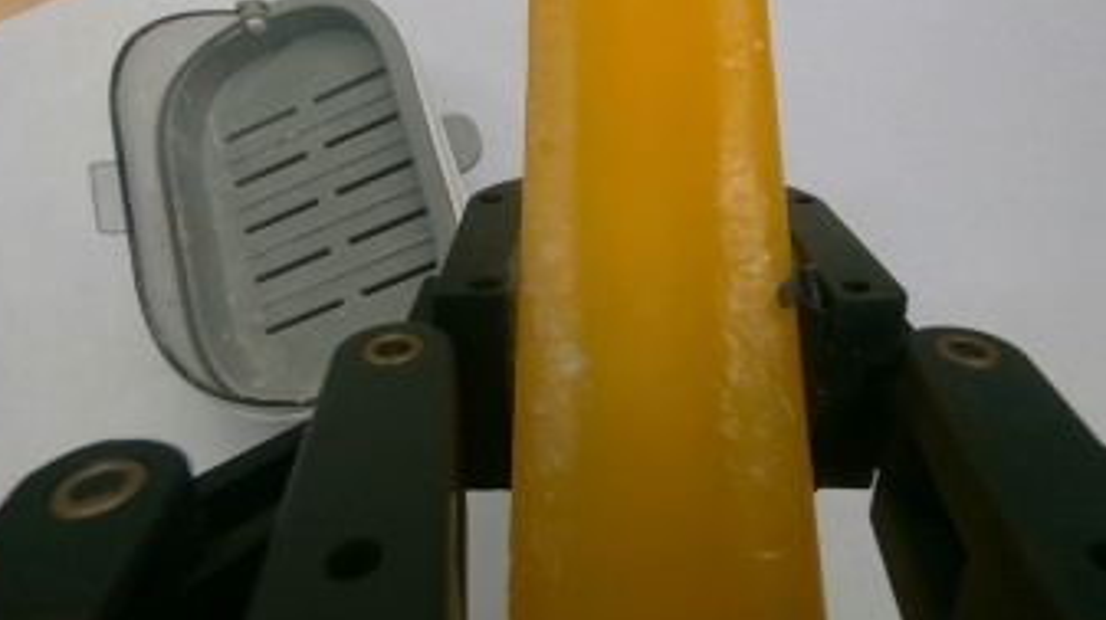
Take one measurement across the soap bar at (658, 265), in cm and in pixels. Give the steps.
Physical size ≈ 3.1 cm
Edges: (520, 265), (789, 265)
Size in the image = 789 − 520 = 269 px
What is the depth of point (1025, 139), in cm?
27.4
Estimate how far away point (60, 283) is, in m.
0.235
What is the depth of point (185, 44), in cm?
21.4
